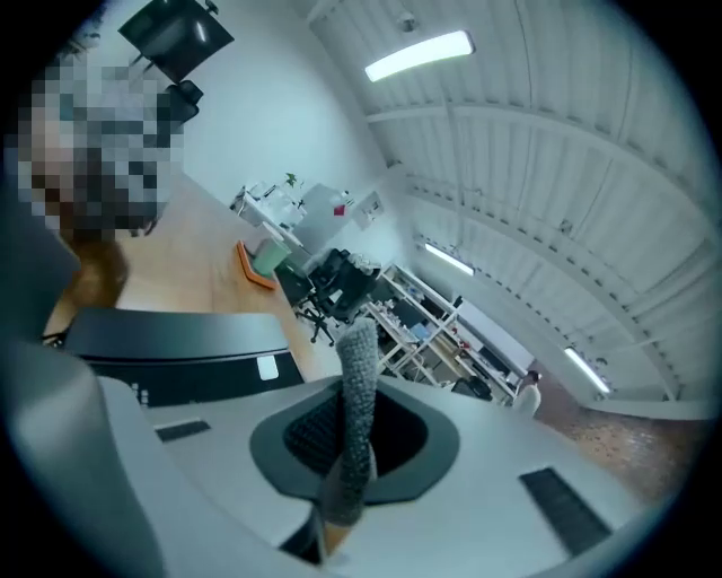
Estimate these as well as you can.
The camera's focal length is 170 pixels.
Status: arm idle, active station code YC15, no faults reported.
Prompt: distance from the point at [324, 297] to the cloth located at [358, 390]? (Unit: m)
Response: ~2.08 metres

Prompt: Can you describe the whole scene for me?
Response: This is a wide fisheye view of a bright indoor workspace with white walls and a high, ribbed ceiling. A wooden table stands on the left, with office chairs, shelves and cluttered desks further back. Pale grey equipment and a grey textured item fill the foreground.

Prompt: please estimate depth for the point at [380, 305]
(Unit: m)
Response: ~3.16 metres

Prompt: The point at [218, 252] is how far from the point at [307, 264]? (Unit: m)
Response: ~2.40 metres

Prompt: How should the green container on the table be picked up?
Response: Grip it gently around its sides and lift it straight up so it doesn't tip.

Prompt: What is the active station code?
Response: YC15

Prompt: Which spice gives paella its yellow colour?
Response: Saffron

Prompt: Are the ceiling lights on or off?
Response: They are on.

Prompt: the cloth located at [358, 390] vs the point at [463, 282], which is further away
Response: The point at [463, 282]

